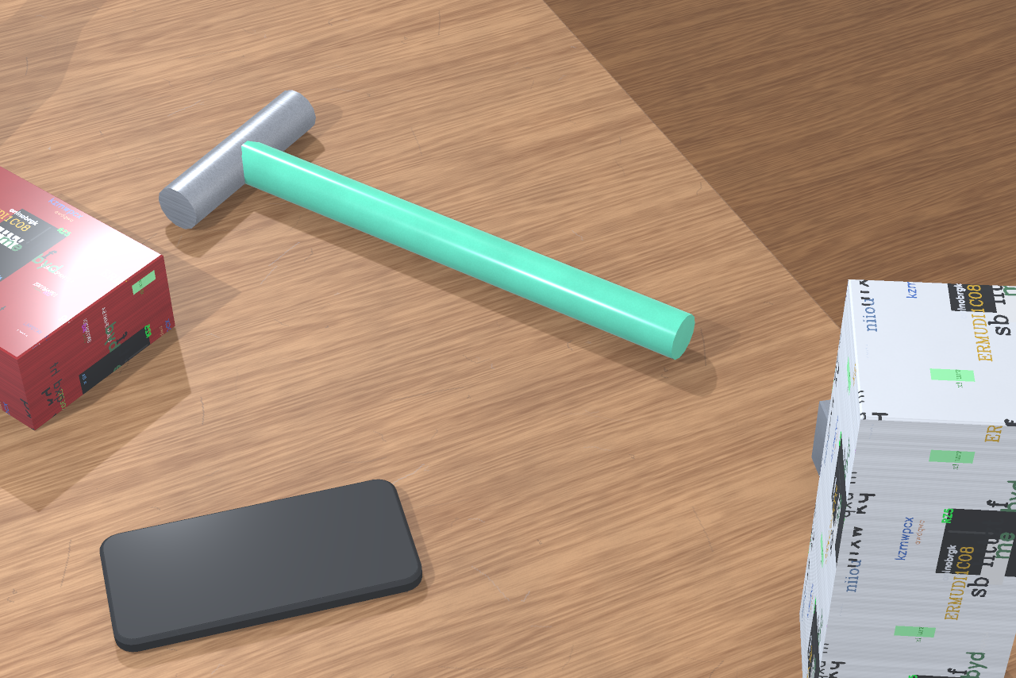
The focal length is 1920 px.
Could you tell me how far apart the hammer located at (411, 228) and the phone located at (258, 564) really are? Report lengths in metres. Leave out the unit. -> 0.235
What is the true 3D distance from the spot at (860, 317) to the spot at (535, 558)? Report lengths in metres. Leave out the unit. -> 0.239
What's the distance from my viewpoint to the phone located at (258, 564)? Report lengths in metres. Leave out the unit. -> 0.877
So how far is the spot at (799, 594) from the spot at (982, 6)? Report lengths in metres. Leave out the unit. -> 2.163
Now find how far the spot at (486, 428) is from the spot at (821, 29). Report lengths in metres. Leave out the unit. -> 1.993
The hammer located at (411, 228) is how far from the camera? Report lengths in metres. Leave out the unit. -> 1.035
Is distance camera to the spot at (486, 428) smaller than 0.7 metres? -> No
